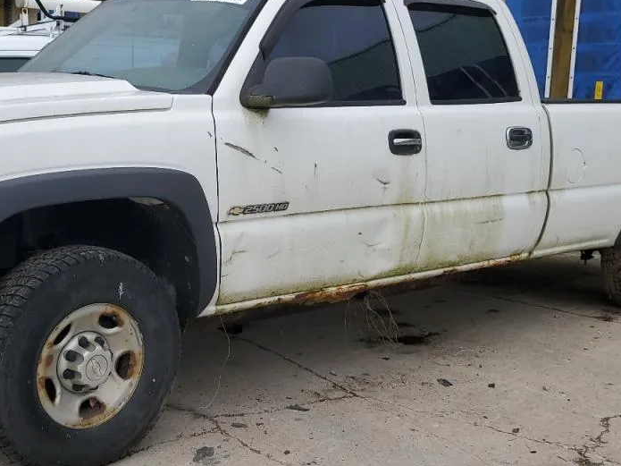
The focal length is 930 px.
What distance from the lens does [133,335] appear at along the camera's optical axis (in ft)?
11.4

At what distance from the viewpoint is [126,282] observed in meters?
3.38

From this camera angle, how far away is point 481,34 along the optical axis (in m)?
5.22

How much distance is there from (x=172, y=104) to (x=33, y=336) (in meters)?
1.05

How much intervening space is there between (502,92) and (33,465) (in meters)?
3.23

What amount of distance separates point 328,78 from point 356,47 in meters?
0.72

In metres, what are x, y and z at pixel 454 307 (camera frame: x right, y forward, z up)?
(0.98, 6.50, -0.51)

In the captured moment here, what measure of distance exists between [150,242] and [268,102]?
2.43ft

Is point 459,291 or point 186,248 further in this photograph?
point 459,291

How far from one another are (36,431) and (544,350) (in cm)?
328

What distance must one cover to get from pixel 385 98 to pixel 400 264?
0.79 meters

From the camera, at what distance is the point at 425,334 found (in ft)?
18.9

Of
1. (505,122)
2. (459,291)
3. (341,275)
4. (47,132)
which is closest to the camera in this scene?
(47,132)

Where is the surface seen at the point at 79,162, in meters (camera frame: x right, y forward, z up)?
(-0.81, 3.24, 0.25)

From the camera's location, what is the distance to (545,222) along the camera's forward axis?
5.36 metres

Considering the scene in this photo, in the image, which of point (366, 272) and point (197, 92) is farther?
point (366, 272)

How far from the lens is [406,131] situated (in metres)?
4.43

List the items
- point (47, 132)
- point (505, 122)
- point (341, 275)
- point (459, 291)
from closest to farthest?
point (47, 132), point (341, 275), point (505, 122), point (459, 291)

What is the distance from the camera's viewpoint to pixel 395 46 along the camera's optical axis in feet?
15.0

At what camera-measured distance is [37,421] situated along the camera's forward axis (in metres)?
3.21

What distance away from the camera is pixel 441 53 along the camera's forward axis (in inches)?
192

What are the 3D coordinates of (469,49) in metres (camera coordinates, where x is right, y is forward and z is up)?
(0.84, 5.09, 0.98)

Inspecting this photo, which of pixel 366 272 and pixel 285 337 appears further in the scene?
pixel 285 337
